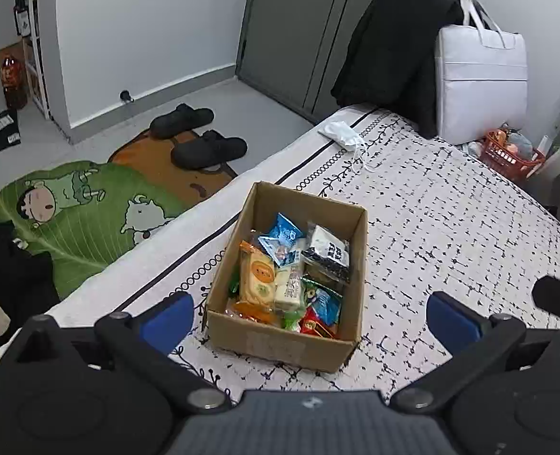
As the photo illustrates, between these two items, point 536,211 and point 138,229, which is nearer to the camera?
point 536,211

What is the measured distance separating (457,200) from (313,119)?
105.3 centimetres

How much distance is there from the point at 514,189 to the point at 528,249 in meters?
0.183

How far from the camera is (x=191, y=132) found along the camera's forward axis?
1373 millimetres

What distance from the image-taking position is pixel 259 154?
136.2 centimetres

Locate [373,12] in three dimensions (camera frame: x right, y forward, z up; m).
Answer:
(0.219, 0.729, 0.522)

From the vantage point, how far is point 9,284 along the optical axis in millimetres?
666

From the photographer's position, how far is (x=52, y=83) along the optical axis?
3.625 ft

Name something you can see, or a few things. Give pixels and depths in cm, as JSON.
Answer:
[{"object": "white bag", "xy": [483, 82], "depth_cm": 70.7}, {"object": "cartoon mat", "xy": [77, 216], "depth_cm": 101.1}, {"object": "brown cardboard box", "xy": [354, 273], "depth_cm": 41.8}, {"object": "white face mask", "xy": [344, 132], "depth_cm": 67.6}, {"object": "black coat", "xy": [402, 44], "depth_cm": 67.8}]

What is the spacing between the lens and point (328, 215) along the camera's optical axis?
0.477 m

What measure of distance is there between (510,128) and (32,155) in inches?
64.87

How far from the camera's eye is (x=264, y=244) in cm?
45.7

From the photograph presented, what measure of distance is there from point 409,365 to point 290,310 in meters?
0.174

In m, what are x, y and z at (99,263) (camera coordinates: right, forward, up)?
(-0.520, 0.927, -0.108)

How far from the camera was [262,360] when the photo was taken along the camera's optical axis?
0.405 metres

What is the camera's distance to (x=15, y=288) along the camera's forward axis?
2.235 ft

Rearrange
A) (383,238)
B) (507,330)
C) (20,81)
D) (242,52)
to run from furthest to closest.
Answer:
1. (242,52)
2. (20,81)
3. (383,238)
4. (507,330)

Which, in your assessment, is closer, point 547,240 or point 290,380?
point 290,380
